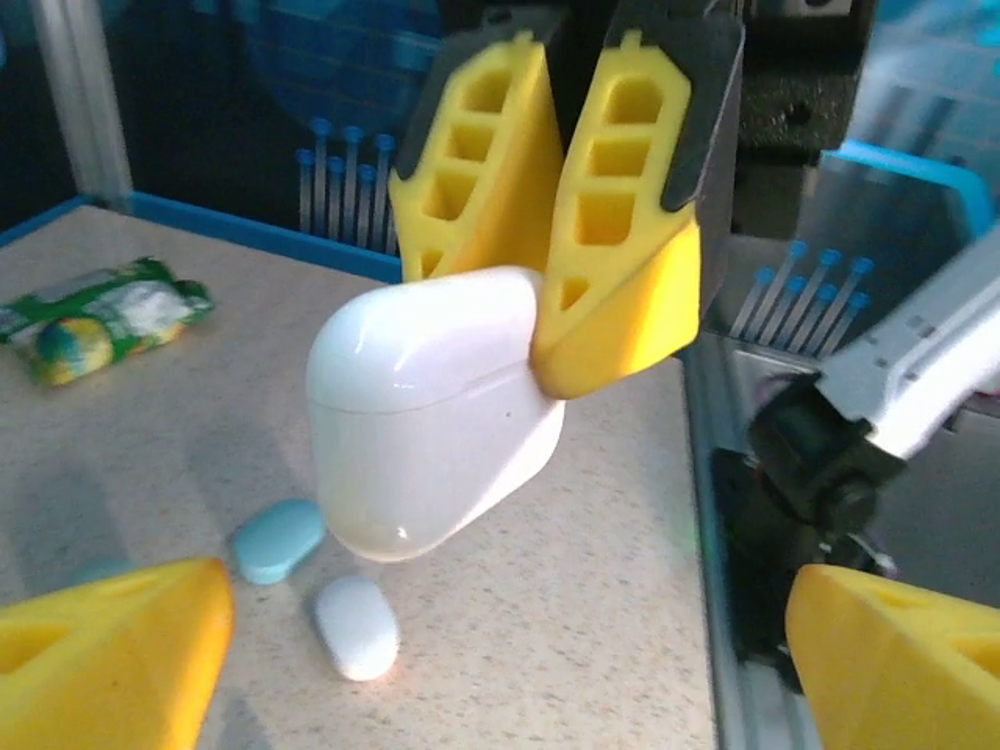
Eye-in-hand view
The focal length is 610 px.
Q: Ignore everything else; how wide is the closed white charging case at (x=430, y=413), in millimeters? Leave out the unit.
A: 41
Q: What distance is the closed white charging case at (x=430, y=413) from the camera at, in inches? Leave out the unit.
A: 3.5
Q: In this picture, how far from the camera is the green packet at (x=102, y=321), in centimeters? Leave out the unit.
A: 50.0
